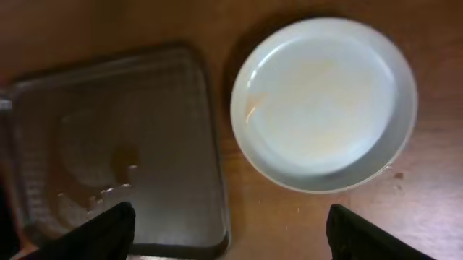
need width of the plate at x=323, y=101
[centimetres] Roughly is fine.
about 19cm
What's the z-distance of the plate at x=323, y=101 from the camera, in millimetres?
about 269mm
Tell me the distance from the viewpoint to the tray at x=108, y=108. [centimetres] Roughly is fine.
about 36cm
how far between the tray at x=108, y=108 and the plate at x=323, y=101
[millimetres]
about 311mm
